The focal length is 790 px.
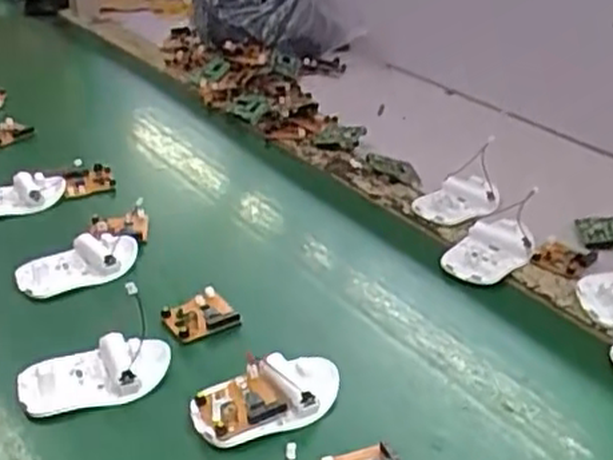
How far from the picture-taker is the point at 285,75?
1.07 meters

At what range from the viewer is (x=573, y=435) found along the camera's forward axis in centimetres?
49.4

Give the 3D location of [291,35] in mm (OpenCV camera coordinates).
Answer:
(-22, -287, 1163)

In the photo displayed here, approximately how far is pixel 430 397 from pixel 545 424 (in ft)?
0.24

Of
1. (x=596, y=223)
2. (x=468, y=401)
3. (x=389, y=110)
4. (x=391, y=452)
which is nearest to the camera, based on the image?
(x=391, y=452)

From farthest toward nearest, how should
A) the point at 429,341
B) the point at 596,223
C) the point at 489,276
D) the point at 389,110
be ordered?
the point at 389,110 > the point at 596,223 > the point at 489,276 > the point at 429,341

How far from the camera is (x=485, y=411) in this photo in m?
0.51

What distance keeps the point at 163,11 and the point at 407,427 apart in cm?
119.5

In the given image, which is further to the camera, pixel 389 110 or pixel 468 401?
pixel 389 110

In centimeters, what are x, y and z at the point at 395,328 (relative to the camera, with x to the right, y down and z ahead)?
(6.8, 7.4, 59.3)

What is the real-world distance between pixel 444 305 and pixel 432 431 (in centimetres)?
14.4

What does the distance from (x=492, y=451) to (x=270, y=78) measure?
0.67m

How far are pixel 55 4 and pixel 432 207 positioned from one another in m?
0.95

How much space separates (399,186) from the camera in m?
0.81

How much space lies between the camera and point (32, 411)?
0.51 meters

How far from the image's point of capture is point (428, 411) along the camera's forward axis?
51.1cm

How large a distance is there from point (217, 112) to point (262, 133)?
0.278 feet

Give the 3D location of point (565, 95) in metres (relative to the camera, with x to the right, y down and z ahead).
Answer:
(0.492, -0.255, 1.486)

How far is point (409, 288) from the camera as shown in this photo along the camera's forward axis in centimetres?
64.9

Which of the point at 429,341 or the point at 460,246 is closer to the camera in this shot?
the point at 429,341

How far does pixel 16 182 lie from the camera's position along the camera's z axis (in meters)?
0.77

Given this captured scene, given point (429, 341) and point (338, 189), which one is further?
point (338, 189)

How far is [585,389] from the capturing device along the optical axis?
53.1cm
